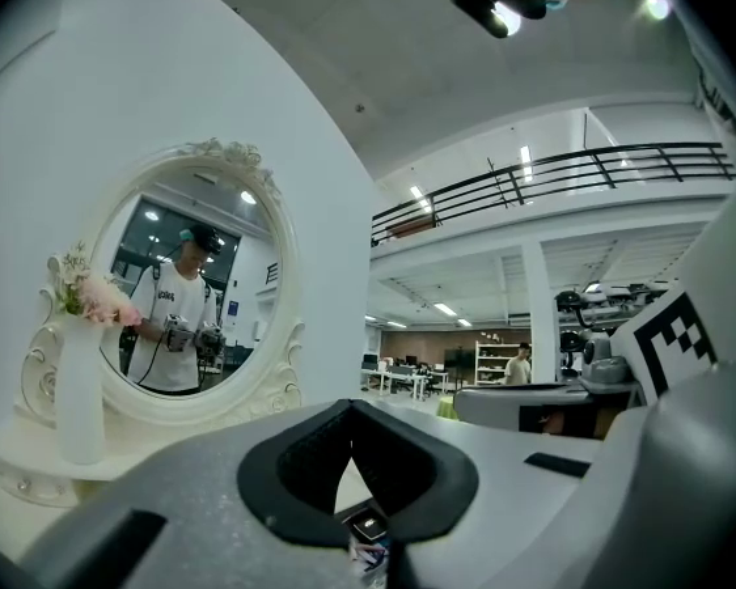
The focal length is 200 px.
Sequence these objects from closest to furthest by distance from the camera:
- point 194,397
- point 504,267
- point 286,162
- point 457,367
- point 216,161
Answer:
point 194,397, point 216,161, point 286,162, point 504,267, point 457,367

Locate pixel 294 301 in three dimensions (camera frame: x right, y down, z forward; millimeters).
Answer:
(-206, 19, 525)

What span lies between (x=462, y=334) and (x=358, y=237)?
19.745 ft

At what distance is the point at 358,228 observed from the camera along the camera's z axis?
0.874 meters

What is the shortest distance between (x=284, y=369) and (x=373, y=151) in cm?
496.7

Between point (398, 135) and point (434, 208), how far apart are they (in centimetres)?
206.1

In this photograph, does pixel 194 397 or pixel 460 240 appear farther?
pixel 460 240

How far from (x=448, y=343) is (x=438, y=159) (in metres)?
4.983

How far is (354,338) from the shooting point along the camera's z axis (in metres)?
0.757

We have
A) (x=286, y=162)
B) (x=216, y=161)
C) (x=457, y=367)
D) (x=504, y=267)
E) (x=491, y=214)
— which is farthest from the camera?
(x=457, y=367)

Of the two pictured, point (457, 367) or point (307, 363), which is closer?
point (307, 363)

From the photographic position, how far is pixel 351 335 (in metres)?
0.742

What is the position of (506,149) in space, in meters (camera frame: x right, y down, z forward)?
(2.875, -2.956, 3.146)

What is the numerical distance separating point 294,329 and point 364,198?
772 mm

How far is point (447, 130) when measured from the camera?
313.1cm

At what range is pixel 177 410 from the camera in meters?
0.250

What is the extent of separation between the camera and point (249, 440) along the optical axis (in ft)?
0.185

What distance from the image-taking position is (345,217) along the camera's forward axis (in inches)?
31.22

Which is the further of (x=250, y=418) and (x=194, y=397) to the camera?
(x=250, y=418)

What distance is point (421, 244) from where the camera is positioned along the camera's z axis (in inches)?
112.00

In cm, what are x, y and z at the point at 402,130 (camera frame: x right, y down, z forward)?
(80.4, -350.0, 354.2)

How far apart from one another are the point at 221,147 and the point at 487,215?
9.317 feet

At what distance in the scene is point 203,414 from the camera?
0.949 ft
